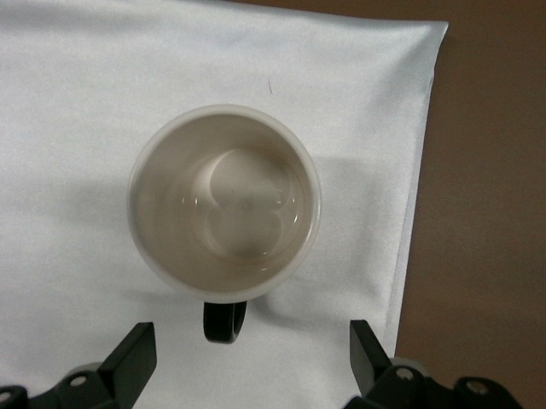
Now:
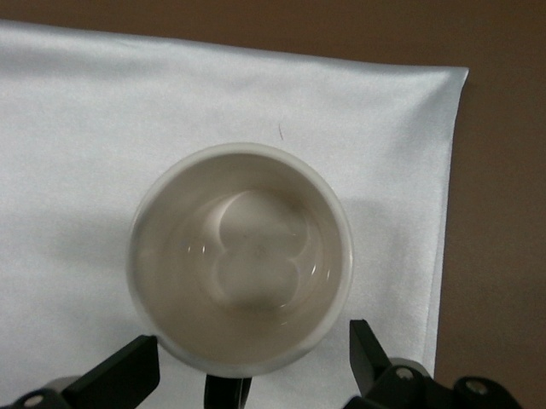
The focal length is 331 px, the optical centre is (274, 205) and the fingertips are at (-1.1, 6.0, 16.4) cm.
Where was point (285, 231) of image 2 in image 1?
[269, 186]
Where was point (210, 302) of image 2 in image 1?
[204, 249]
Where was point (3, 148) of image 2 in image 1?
[9, 102]
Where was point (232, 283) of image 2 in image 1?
[223, 233]
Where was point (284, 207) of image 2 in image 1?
[269, 164]
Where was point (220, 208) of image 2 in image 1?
[210, 165]
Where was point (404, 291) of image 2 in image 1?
[378, 231]
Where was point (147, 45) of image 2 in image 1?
[140, 0]
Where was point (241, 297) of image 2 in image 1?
[230, 245]
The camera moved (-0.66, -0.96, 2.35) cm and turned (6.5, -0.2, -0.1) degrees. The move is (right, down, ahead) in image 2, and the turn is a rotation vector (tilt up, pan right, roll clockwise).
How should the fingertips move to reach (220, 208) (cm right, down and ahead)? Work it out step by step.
Same point in image 1: (210, 165)
Lens distortion: small
Corrected for the turn = (210, 165) rotated by (-6.5, 0.2, 0.1) degrees = (212, 203)
Parallax in x = 212 - 220 = -8 px, too small to triangulate
Depth: about 21.2 cm
Right of the camera = (x - centre x) * depth / focal length = (220 - 274) * 21.2 / 331 = -3.5 cm
Down from the camera = (y - centre y) * depth / focal length = (208 - 205) * 21.2 / 331 = 0.2 cm
From the fingertips = (right, down, depth) - fingertips = (-3.5, 0.2, 21.2) - (-1.1, 6.0, 16.4) = (-2.4, -5.8, 4.8) cm
Between the fingers? no
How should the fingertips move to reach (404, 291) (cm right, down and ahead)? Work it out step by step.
Same point in image 1: (378, 231)
Lens distortion: small
Corrected for the turn = (378, 231) rotated by (-6.5, 0.2, 0.1) degrees = (381, 270)
Parallax in x = 381 - 404 = -23 px
Pixels from centre = 381 - 274 = 107 px
Depth = (focal length * move right - pixels from centre * move ahead) / parallax = (331 * (-0.66) - 107 * 2.35) / (-23) = (-218.46 - 251.45) / (-23) = -469.91 / (-23) = 20.4 cm
Right of the camera = (x - centre x) * depth / focal length = (404 - 274) * 20.4 / 331 = 8.0 cm
Down from the camera = (y - centre y) * depth / focal length = (291 - 205) * 20.4 / 331 = 5.3 cm
From the fingertips = (right, down, depth) - fingertips = (8.0, 5.3, 20.4) - (-1.1, 6.0, 16.4) = (9.1, -0.7, 4.0) cm
Between the fingers? no
